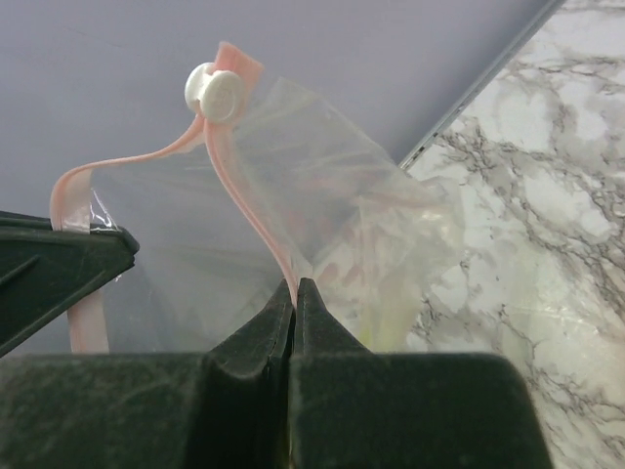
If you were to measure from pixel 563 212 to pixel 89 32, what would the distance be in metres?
0.54

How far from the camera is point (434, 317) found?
0.48 metres

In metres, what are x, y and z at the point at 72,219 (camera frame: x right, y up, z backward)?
(-0.103, 0.007, -0.161)

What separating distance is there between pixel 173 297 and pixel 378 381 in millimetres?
642

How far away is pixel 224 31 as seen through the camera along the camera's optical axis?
0.43 meters

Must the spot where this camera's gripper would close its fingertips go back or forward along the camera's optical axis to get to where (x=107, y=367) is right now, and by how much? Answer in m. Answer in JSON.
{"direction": "back", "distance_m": 0.116}

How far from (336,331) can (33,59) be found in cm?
43.9

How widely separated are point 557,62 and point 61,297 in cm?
61.3

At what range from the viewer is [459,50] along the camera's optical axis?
0.58 metres

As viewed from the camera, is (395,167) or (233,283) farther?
(233,283)

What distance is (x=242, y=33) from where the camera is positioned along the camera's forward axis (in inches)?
17.22

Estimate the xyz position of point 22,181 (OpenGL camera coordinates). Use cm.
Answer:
(-32.8, 6.2, -42.5)

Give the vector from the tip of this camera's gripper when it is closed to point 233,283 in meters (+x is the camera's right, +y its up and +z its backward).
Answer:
(-0.134, -0.062, -0.514)

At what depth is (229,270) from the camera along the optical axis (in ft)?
2.10

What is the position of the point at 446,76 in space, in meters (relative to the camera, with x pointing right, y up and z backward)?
(0.206, 0.250, -0.595)

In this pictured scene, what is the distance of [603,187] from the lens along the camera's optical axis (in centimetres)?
41.9

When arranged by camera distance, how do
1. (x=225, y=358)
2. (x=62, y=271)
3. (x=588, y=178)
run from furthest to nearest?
(x=588, y=178) > (x=62, y=271) > (x=225, y=358)

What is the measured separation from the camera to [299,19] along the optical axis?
45.4 cm

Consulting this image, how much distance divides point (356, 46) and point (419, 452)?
0.55 meters

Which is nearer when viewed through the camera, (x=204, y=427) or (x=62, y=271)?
(x=204, y=427)

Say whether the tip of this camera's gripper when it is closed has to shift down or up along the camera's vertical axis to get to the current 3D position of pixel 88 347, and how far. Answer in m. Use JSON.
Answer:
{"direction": "down", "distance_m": 0.028}

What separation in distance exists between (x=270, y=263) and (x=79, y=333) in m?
0.51

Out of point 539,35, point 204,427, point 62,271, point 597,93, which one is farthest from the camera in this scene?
point 539,35

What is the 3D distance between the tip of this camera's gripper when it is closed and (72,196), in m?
0.10

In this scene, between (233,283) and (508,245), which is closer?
(508,245)

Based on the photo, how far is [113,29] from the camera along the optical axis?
383 millimetres

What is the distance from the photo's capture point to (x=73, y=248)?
0.16 m
